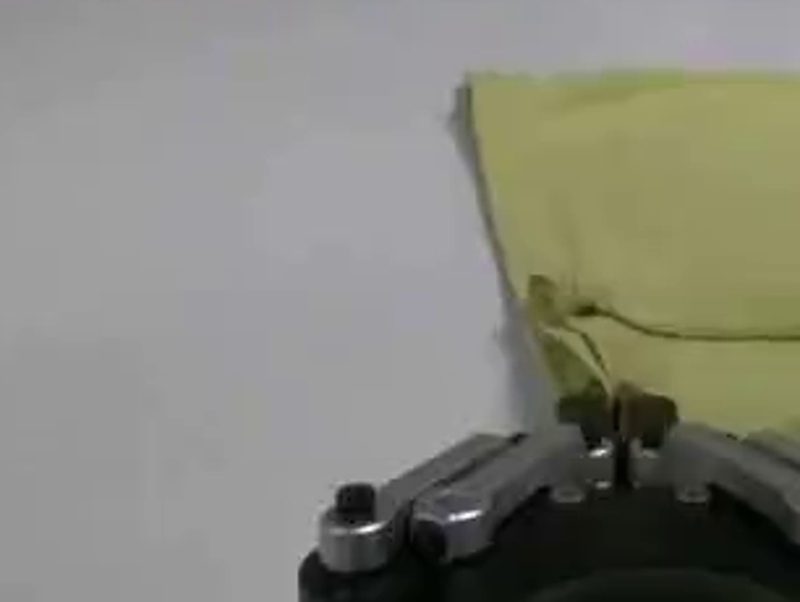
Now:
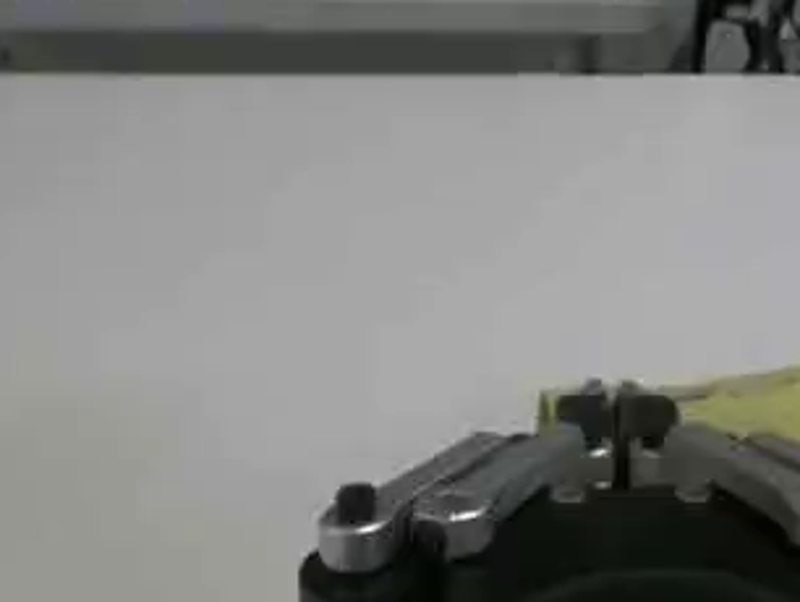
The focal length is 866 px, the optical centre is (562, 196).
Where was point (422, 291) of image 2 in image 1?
[406, 105]
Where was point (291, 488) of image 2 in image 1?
[309, 204]
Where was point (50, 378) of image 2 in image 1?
[143, 145]
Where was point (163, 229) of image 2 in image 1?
[213, 63]
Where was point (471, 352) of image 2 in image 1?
[439, 140]
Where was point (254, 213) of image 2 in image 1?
[282, 55]
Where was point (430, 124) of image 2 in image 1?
[422, 0]
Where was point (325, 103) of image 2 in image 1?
out of view
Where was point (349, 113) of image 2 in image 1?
out of view
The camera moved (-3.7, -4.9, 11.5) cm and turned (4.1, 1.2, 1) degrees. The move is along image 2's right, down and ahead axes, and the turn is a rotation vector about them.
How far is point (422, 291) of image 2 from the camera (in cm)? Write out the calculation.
Same point in image 1: (406, 105)
Lens distortion: small
With the camera's turn undone = (406, 105) rotated by (-4.1, -1.2, -1) degrees = (387, 170)
Shift in y = 170 − 291 = -121 px
Pixels from centre = 170 − 196 = -26 px
Depth = (focal length × move down − pixels from centre × move ahead) / shift = (866 × (-4.9) − (-26) × 11.5) / (-121) = (-4243.4 − (-299)) / (-121) = -3944.4 / (-121) = 32.6 cm
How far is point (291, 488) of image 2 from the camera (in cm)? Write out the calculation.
Same point in image 1: (309, 204)
Lens distortion: small
With the camera's turn undone = (309, 204) rotated by (-4.1, -1.2, -1) degrees = (289, 271)
Shift in y = 271 − 488 = -217 px
Pixels from centre = 271 − 196 = 75 px
Depth = (focal length × move down − pixels from centre × move ahead) / shift = (866 × (-4.9) − 75 × 11.5) / (-217) = (-4243.4 − 862.5) / (-217) = -5105.9 / (-217) = 23.5 cm
